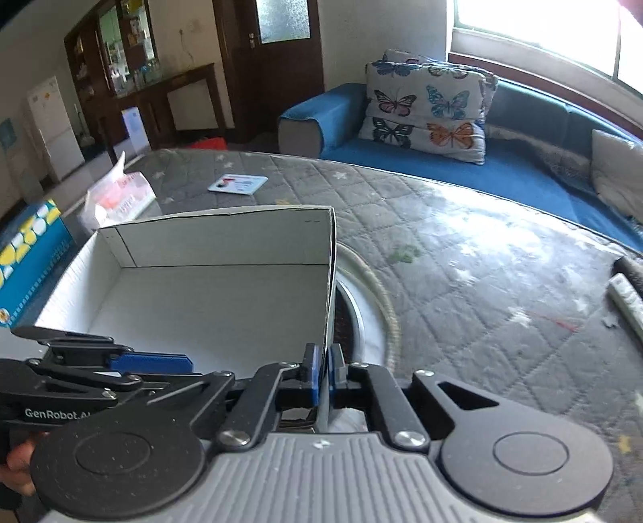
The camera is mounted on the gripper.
| the small printed card near 237,184 depth | 45.4 cm |
| distance camera to the butterfly cushion near 426,112 | 117.9 cm |
| est. distance the small printed card near 237,184 to point 365,130 | 108.4 cm |
| farther item, the pink-and-white packet near 121,196 vs the white cardboard box near 209,289 | the pink-and-white packet |
| the round white dish near 370,314 z distance from camera | 27.0 cm |
| closer one (the blue sofa near 442,160, point 165,53) | the blue sofa near 442,160 |
| point 83,345 distance from viewpoint | 15.2 cm |
